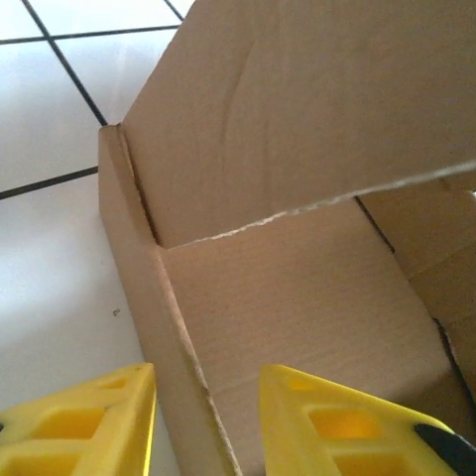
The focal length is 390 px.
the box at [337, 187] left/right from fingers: 21 mm to the right
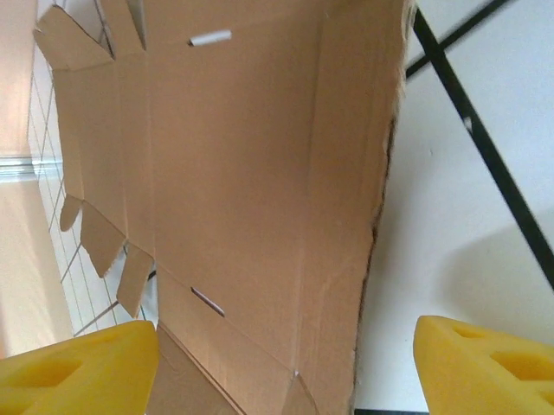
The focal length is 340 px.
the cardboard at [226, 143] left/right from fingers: 28 mm to the left
